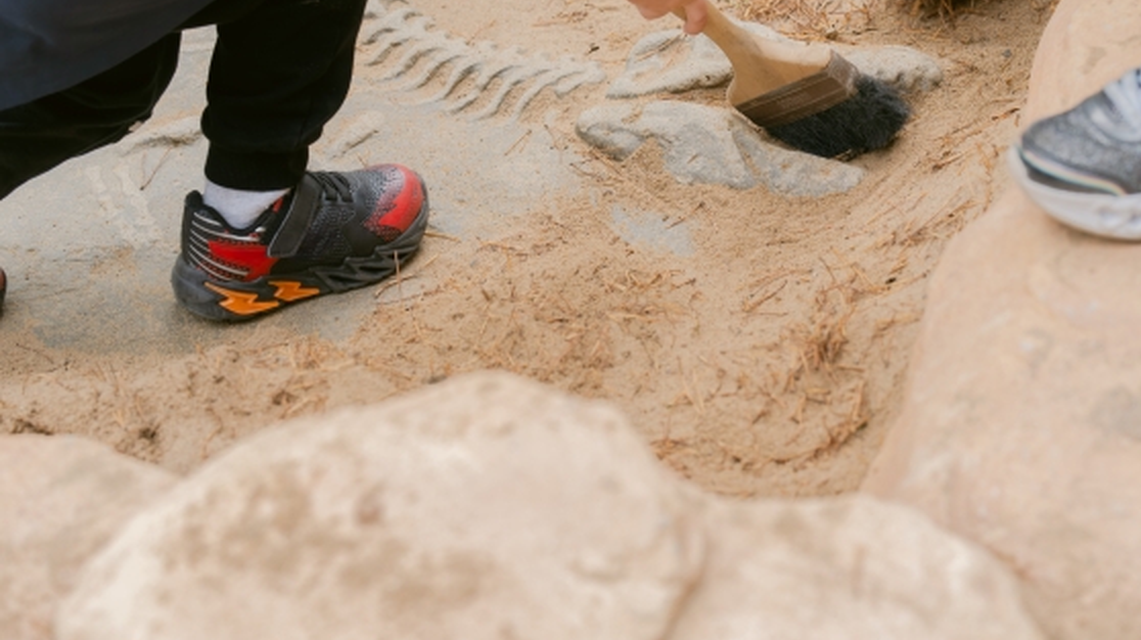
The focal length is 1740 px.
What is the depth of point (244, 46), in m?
1.22
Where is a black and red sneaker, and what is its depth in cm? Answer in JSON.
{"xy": [301, 244], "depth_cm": 130.0}
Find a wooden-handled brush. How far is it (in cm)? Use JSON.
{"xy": [806, 93], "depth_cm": 136.7}
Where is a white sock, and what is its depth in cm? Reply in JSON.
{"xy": [240, 203], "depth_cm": 127.9}
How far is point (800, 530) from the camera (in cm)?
82.3
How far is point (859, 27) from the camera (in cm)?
154.8
